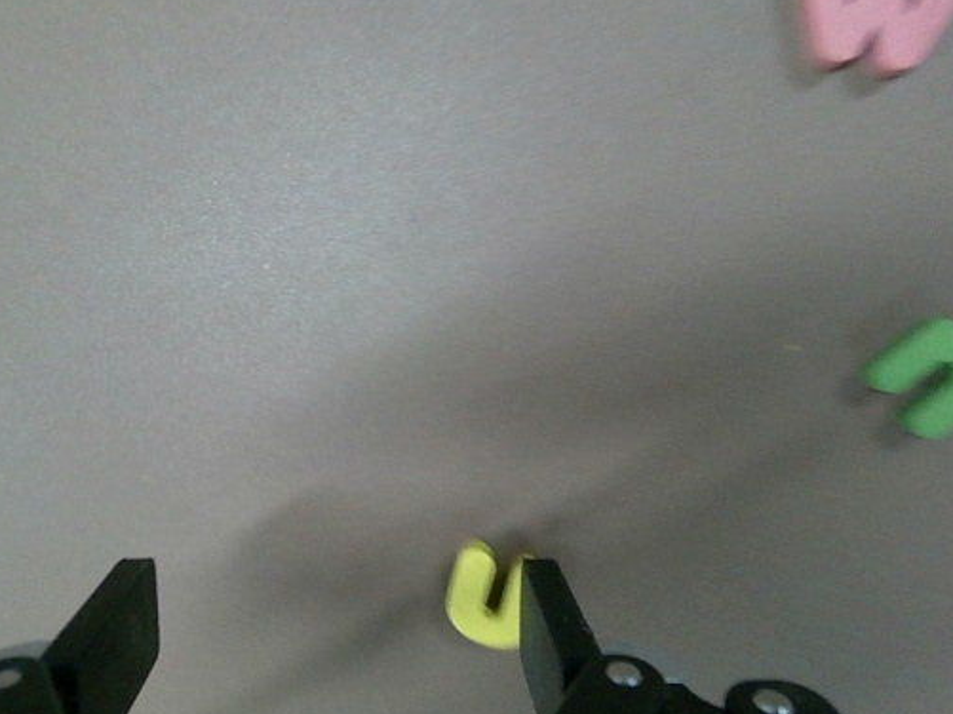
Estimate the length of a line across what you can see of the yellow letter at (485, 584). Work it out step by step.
Real span: about 2.6 cm
Endpoints: (479, 645), (489, 546)
Span in the image = sqrt((489 - 479)^2 + (645 - 546)^2) = 100 px
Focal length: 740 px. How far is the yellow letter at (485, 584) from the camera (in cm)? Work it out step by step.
Depth = focal length * real span / span in the image = 740 * 2.6 / 100 = 19.2 cm
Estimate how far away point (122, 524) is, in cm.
21.0
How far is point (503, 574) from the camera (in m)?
0.20
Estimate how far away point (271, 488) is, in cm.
20.4
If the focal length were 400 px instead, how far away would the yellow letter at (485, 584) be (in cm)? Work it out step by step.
Depth = focal length * real span / span in the image = 400 * 2.6 / 100 = 10.4 cm
